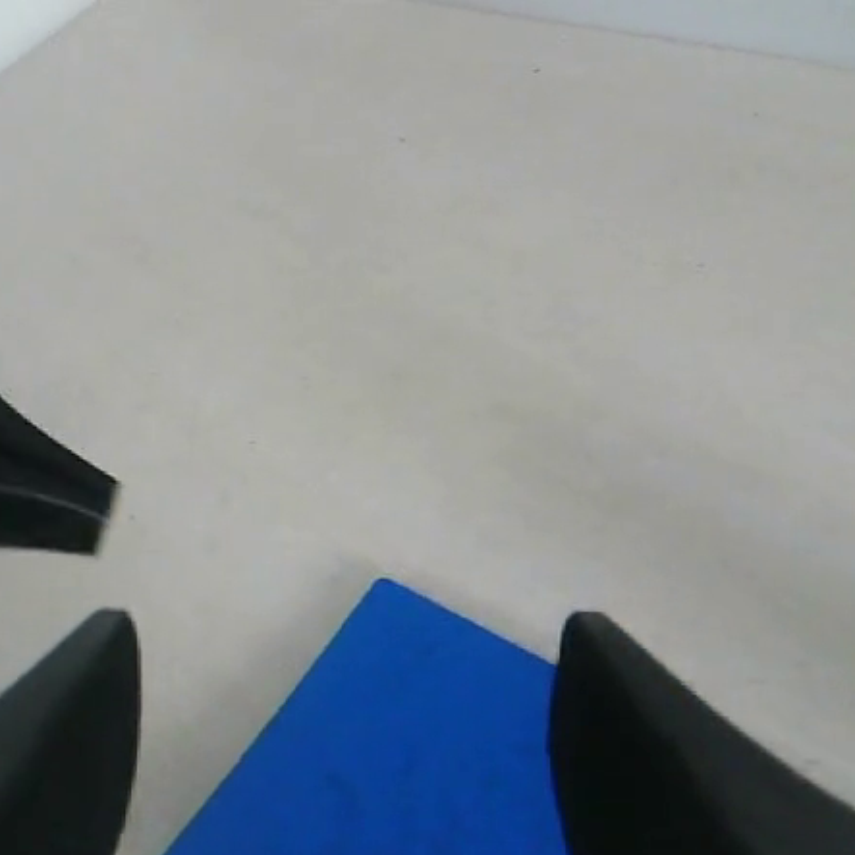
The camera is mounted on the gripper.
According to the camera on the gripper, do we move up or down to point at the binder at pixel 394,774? down
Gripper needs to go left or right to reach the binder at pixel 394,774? right
